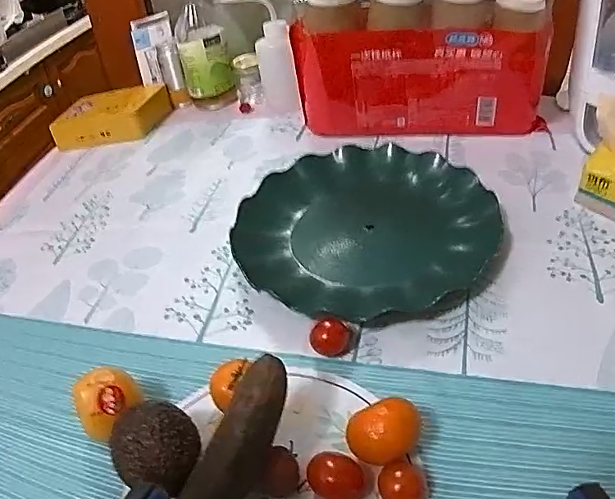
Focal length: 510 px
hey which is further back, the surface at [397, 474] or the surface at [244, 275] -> the surface at [244, 275]
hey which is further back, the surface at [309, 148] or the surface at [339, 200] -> the surface at [309, 148]
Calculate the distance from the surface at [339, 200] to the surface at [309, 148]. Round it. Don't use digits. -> thirteen centimetres
